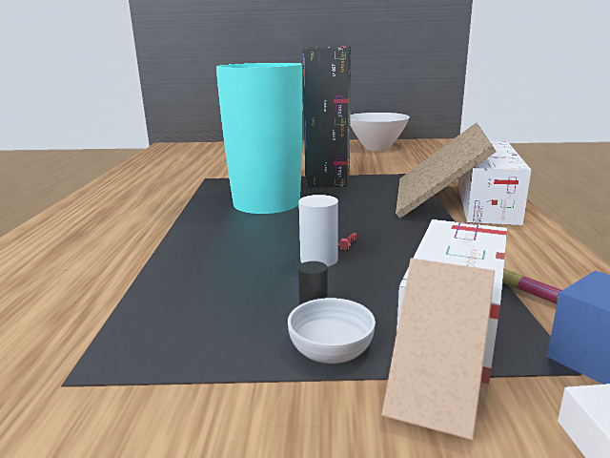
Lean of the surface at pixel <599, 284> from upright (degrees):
90
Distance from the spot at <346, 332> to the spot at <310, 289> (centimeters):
3.8
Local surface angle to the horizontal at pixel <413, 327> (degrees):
49
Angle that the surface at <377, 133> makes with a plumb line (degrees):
29
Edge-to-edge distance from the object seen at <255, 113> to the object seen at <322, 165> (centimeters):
3.2
